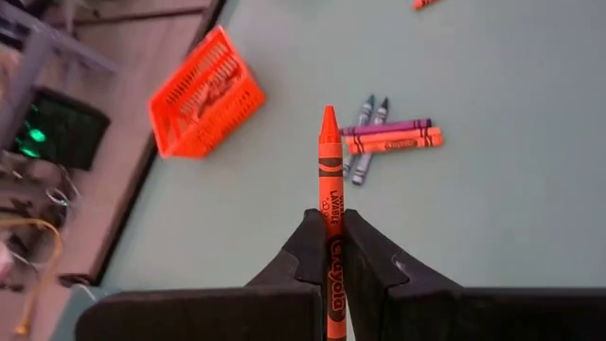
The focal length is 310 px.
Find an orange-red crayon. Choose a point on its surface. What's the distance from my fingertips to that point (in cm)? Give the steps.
Where the fingertips would meet: at (334, 228), depth ~ 11.0 cm
Orange-red crayon: at (430, 141), depth ~ 27.0 cm
Ahead = object depth - fingertip depth = 27.0 - 11.0 = 16.0 cm
Right of the fingertips ~ 10.0 cm
Down from the fingertips ~ -4.8 cm
Total distance = sqrt(ahead**2 + right**2 + down**2) = sqrt(16.0**2 + 10.0**2 + (-4.8)**2) = 19.5 cm
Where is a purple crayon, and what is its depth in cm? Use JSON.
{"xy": [401, 126], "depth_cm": 28.2}
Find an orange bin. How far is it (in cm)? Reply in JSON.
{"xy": [184, 112], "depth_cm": 45.3}
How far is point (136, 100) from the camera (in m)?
1.783
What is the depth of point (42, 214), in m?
1.947
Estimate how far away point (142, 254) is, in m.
0.442
